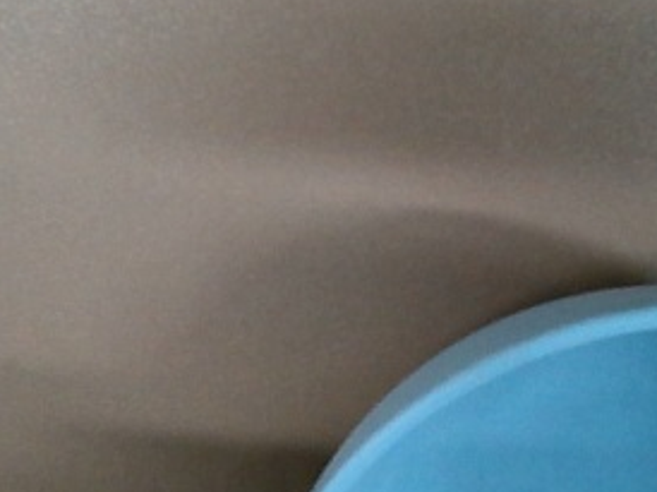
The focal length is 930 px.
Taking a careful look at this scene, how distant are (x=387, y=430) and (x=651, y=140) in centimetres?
8.2

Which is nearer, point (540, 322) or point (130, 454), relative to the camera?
point (540, 322)

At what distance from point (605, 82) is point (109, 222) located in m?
0.097

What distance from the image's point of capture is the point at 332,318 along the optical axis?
0.603 ft

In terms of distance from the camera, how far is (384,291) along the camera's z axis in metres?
0.182

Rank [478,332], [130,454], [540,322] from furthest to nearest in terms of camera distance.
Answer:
[130,454] → [478,332] → [540,322]

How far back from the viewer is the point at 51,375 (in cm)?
18.9

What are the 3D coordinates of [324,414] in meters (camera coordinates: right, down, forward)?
(-0.001, 0.035, 0.189)

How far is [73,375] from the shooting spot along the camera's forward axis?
189 millimetres

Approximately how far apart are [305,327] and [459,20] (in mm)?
65

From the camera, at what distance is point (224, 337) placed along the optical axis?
0.186 m

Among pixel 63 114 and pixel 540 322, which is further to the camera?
pixel 63 114

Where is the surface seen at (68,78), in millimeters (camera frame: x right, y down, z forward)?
(-48, -31, 173)

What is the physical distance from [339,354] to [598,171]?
0.200ft

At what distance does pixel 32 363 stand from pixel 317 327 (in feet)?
0.193

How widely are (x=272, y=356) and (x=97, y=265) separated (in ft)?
0.128

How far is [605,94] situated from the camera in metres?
0.171

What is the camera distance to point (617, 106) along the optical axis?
17.2 cm

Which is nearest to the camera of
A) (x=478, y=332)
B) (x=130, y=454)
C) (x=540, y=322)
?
(x=540, y=322)

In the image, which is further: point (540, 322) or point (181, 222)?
point (181, 222)

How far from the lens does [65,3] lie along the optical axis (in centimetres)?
16.9

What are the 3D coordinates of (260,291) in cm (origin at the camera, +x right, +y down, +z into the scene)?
(-1.3, 0.9, 18.3)

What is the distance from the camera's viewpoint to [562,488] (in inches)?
7.20
